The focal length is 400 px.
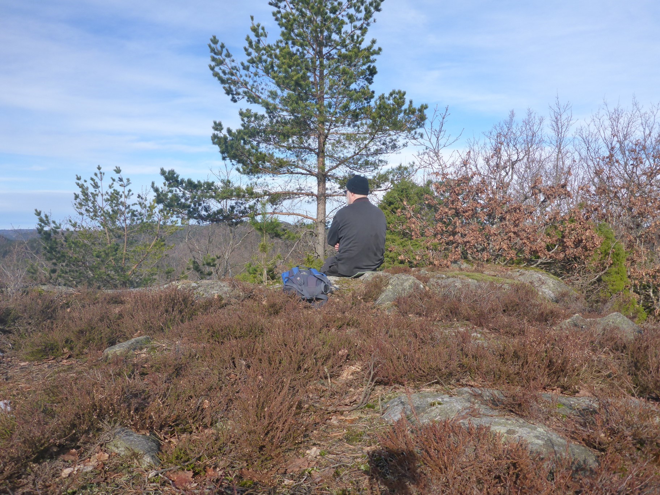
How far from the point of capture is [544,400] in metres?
2.63

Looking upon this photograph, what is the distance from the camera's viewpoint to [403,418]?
2.32 m

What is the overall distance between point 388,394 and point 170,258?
27.0 metres

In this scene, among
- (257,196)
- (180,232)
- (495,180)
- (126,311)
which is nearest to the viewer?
(126,311)

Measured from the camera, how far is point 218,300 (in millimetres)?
5703

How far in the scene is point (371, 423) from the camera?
270 cm

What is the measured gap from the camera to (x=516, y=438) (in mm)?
2109

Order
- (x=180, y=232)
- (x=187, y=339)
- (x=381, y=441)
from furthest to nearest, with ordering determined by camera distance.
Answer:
(x=180, y=232)
(x=187, y=339)
(x=381, y=441)

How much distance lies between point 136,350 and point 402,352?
9.03 feet

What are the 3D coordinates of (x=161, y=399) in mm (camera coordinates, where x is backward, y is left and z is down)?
(-2764, 1179, 1060)

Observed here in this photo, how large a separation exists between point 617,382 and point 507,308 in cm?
240

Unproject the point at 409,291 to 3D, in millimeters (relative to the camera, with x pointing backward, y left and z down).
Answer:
(-5793, -1158, 638)

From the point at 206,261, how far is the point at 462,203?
939cm

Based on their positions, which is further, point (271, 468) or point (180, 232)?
point (180, 232)

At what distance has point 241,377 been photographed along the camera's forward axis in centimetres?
316

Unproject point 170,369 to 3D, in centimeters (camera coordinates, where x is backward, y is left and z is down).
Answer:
(-330, 133, 102)

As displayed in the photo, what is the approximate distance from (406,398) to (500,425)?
74cm

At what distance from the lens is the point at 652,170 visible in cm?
1353

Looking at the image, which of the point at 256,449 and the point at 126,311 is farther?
the point at 126,311

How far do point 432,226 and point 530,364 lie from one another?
364 inches

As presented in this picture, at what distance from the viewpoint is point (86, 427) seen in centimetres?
243

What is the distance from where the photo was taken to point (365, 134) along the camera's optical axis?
45.7 feet

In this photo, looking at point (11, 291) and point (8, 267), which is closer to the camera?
point (11, 291)
